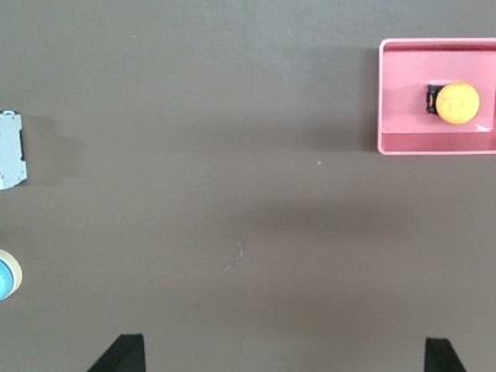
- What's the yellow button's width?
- 0.039 metres
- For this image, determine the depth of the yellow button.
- It's about 0.436 metres away.
